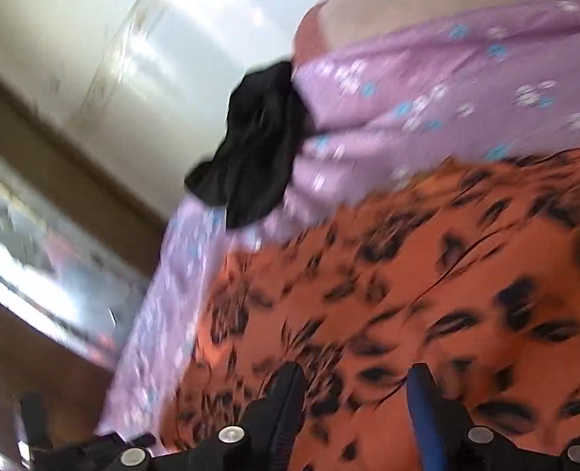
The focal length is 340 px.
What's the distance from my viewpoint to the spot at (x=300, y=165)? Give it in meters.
0.508
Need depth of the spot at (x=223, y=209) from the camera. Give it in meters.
0.652
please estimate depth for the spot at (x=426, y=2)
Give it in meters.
0.377
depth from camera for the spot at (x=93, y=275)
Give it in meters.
0.987
